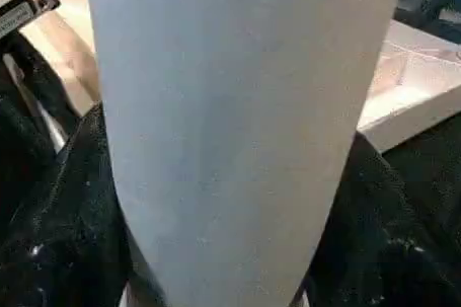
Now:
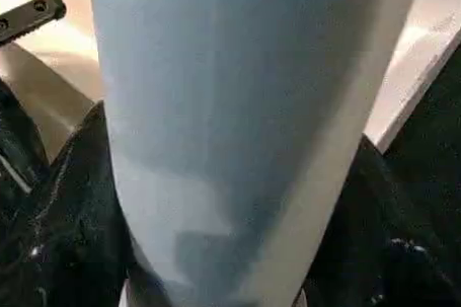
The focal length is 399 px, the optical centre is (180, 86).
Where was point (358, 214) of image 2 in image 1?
on the gripper
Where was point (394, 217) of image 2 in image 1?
on the gripper
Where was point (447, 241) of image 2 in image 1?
on the gripper
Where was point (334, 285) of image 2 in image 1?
on the gripper
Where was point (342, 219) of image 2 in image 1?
on the gripper
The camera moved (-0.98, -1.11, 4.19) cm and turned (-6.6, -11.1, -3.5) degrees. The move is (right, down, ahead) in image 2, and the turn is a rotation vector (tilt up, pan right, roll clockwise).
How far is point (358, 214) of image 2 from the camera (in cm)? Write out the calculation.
Same point in image 1: it moves with the camera, so can't triangulate
Depth by eye ≈ 6.7 cm
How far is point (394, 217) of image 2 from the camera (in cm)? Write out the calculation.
Same point in image 1: it moves with the camera, so can't triangulate
Depth by eye ≈ 6.2 cm
